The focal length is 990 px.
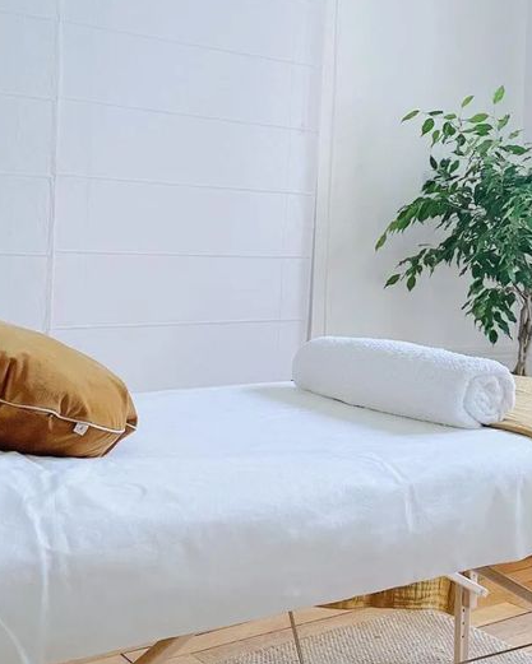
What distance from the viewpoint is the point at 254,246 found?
10.5 ft

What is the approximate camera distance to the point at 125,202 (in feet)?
9.59

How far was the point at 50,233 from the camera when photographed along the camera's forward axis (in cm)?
279

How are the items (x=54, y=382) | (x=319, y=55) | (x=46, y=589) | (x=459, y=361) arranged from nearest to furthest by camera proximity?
(x=46, y=589) < (x=54, y=382) < (x=459, y=361) < (x=319, y=55)

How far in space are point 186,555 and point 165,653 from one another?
0.18 meters

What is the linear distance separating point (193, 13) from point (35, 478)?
84.0 inches

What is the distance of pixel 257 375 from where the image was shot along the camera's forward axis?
325 centimetres

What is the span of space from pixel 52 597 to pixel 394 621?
1.73 m

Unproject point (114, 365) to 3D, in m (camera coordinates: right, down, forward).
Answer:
(-0.44, 0.10, 2.94)

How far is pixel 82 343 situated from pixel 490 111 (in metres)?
1.86

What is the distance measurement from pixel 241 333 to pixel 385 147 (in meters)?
0.87

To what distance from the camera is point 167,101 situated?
297 centimetres

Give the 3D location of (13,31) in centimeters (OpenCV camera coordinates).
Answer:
(-69, -82, 269)

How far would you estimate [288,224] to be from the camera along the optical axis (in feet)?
10.8

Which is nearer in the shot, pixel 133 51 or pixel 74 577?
pixel 74 577

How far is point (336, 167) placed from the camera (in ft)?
11.0

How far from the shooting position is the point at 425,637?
2.51m

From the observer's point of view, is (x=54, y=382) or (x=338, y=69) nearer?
(x=54, y=382)

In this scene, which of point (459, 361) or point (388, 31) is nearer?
point (459, 361)

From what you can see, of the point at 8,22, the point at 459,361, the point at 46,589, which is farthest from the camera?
the point at 8,22

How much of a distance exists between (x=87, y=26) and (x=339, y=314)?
4.15ft

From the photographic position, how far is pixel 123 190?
2.92 meters

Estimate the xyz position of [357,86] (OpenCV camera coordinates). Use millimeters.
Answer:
(318, -853, 3382)
